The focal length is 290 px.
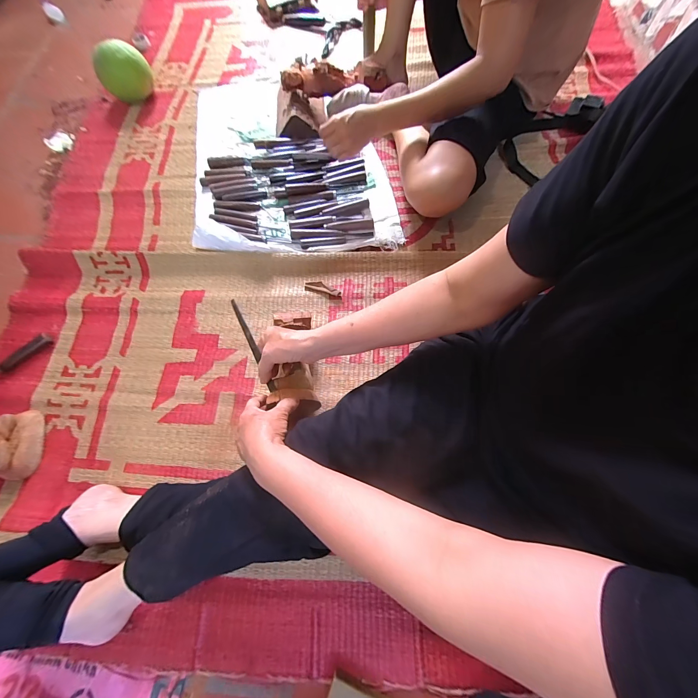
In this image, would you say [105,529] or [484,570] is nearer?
[484,570]

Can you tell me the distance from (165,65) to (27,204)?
569 millimetres

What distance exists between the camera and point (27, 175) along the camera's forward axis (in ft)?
2.446

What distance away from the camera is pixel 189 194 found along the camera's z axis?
2.388ft

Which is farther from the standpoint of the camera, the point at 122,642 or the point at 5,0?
the point at 5,0

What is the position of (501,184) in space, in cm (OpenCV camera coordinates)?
(37.0, -39.9, 71.5)

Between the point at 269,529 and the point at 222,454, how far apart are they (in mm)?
224

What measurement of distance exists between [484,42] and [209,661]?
106.1cm

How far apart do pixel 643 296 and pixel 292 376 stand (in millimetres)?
419

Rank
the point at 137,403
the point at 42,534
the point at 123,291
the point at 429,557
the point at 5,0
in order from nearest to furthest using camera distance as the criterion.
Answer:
1. the point at 429,557
2. the point at 42,534
3. the point at 137,403
4. the point at 123,291
5. the point at 5,0

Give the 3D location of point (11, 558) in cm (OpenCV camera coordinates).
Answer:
(-44.2, 27.4, 38.5)

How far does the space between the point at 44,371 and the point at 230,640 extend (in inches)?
23.77

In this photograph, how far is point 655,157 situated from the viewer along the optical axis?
0.147 metres

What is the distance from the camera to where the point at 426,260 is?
0.641 metres

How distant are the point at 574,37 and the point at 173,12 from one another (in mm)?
1160

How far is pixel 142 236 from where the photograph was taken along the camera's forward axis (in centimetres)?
69.3

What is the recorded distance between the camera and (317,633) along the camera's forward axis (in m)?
0.438

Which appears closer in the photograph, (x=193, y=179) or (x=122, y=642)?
(x=122, y=642)

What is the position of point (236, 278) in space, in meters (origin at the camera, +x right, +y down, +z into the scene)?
(-0.249, -0.156, 0.650)

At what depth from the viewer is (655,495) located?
6.80 inches

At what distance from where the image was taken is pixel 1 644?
33.6 cm

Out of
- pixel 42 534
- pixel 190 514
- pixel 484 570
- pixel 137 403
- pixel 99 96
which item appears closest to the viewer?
pixel 484 570

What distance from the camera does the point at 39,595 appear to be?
0.370m
